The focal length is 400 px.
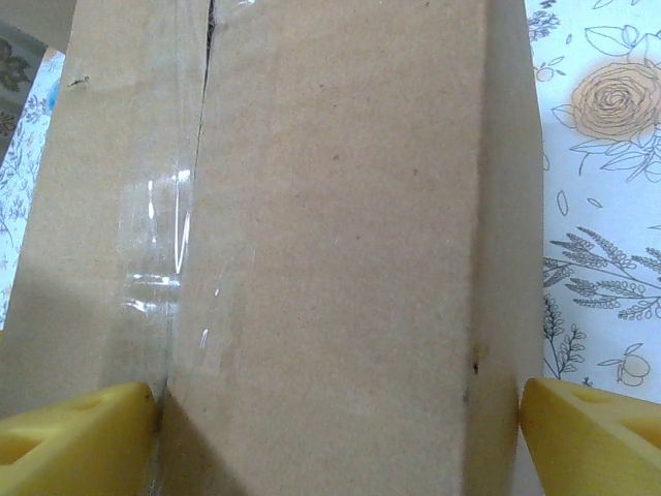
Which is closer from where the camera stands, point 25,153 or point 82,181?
point 82,181

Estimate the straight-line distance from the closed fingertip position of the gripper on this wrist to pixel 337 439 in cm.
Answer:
2.4

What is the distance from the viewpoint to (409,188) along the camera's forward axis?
0.072m

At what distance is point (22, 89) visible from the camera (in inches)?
20.99

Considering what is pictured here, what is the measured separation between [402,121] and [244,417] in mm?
65

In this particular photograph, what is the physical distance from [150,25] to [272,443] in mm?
123

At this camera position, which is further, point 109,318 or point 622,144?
point 622,144

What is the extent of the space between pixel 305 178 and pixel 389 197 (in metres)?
0.020

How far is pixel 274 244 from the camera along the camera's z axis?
0.085 meters

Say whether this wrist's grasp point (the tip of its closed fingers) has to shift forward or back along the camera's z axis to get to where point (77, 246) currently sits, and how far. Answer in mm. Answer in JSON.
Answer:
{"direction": "forward", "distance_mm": 27}

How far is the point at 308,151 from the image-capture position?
85 mm

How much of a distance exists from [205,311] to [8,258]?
0.503 m

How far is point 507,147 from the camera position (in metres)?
0.088

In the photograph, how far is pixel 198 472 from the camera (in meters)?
0.085

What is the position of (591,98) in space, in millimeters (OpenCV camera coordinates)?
(131, -76, 203)

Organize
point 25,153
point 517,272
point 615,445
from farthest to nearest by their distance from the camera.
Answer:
1. point 25,153
2. point 517,272
3. point 615,445

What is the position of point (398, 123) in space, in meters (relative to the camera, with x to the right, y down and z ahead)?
(0.012, -0.023, 0.076)

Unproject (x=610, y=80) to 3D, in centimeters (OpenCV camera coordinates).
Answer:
(13.9, -8.4, 20.0)

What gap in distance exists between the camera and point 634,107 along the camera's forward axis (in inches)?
7.59

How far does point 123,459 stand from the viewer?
8.1 centimetres

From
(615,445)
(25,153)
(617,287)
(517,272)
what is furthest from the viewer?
(25,153)

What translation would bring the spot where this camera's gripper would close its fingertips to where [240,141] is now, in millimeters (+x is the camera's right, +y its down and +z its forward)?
(-23, -61, 3)

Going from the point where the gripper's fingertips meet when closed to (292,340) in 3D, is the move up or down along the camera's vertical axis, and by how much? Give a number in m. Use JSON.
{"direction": "up", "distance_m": 0.018}

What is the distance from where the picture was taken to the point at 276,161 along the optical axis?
89 mm

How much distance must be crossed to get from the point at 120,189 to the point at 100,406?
63 mm

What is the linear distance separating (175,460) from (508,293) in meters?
0.082

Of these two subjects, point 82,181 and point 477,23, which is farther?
point 82,181
